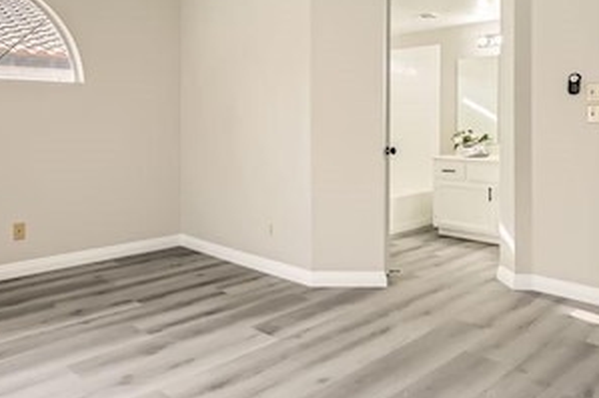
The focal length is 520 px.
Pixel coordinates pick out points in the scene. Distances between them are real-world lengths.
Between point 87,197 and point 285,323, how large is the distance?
7.15ft

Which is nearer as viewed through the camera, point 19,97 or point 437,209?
point 19,97

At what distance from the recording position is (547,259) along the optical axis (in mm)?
4056

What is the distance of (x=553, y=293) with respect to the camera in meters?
4.04

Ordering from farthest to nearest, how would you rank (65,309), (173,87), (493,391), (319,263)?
1. (173,87)
2. (319,263)
3. (65,309)
4. (493,391)

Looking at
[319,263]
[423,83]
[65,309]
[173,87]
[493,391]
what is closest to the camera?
[493,391]

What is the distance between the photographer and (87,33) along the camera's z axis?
13.7ft

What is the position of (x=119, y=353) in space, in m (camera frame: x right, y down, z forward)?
(-0.97, 0.79, 2.83)

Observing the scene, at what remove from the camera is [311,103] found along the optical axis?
3907 millimetres

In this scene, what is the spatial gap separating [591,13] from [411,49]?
2.95 metres

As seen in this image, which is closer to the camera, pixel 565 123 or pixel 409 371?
pixel 409 371

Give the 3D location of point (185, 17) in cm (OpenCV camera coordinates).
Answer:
(-115, -181, 483)

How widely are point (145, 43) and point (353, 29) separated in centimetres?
204

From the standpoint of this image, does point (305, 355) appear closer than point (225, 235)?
Yes

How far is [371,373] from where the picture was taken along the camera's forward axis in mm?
2749

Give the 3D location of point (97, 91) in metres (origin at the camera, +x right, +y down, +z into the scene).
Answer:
(-1.80, -0.96, 4.33)

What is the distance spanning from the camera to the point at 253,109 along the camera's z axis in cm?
435

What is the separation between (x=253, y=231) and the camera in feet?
14.7

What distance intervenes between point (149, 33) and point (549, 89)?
11.2 feet

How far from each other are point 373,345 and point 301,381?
59cm

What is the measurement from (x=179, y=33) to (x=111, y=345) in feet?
10.3

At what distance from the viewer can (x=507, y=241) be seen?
13.6 feet

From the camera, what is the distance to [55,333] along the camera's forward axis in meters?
3.05
